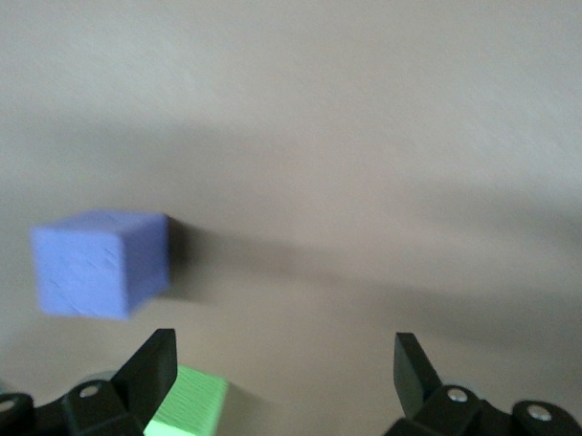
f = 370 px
With the camera unmoved, the horizontal direction the green block @ 186,406 must move in to be centred is right.
The purple block @ 100,263 is out of line with the gripper, and to fix that it must be moved in the image to the right.
Vertical direction of the green block @ 186,406 from the purple block @ 100,263 in the frame: down
